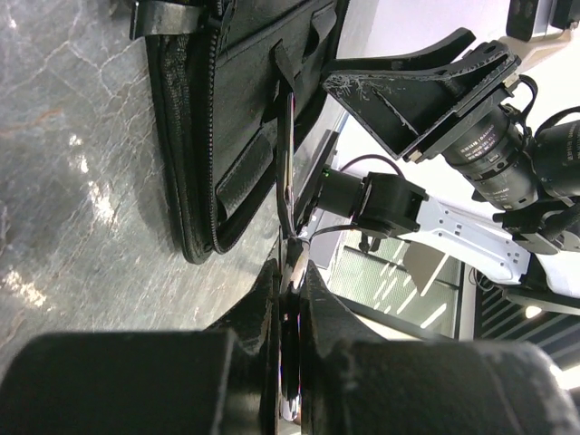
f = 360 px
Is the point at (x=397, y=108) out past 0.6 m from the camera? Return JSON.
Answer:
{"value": false}
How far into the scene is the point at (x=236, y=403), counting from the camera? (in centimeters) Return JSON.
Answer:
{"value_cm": 4.0}
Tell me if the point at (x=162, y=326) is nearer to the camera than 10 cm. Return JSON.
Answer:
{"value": false}
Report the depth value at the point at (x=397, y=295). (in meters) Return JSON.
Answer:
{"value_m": 4.876}
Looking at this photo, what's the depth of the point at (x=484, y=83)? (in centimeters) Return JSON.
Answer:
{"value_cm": 23.1}
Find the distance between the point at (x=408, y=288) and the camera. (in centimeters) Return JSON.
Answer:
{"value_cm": 493.7}
